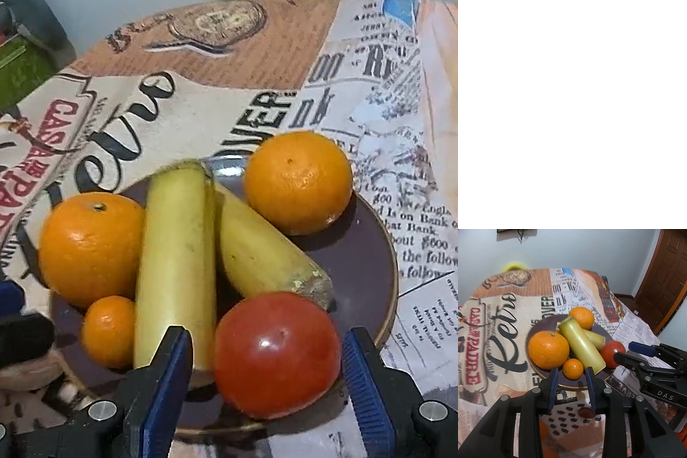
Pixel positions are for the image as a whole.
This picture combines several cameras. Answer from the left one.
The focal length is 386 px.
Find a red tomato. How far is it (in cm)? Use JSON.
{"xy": [276, 355], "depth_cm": 12.4}
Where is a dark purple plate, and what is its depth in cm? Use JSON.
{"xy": [375, 244], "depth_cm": 20.5}
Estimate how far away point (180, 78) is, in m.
0.382
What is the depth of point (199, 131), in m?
0.335
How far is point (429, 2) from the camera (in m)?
0.383
